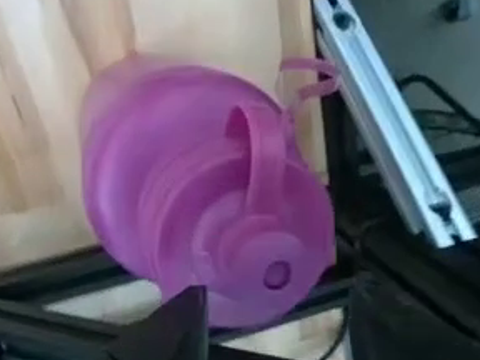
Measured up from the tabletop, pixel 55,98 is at 0cm.
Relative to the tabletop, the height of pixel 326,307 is 2cm.
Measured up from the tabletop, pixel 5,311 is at 5cm.
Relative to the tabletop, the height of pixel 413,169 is 8cm.
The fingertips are 20cm off the tabletop.
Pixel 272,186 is 18cm above the tabletop.
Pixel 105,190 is 13cm above the tabletop.
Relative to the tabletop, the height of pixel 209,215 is 17cm.
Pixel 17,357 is 7cm above the tabletop.
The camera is 29cm above the tabletop.
